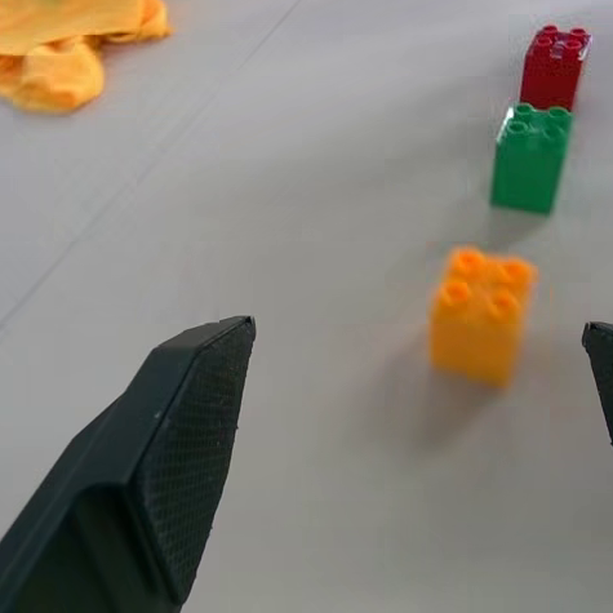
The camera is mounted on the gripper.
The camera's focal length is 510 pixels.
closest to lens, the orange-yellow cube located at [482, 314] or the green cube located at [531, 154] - The orange-yellow cube.
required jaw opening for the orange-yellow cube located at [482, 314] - 0.03m.
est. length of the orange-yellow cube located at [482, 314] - 0.05m.
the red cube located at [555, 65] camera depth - 0.26m.
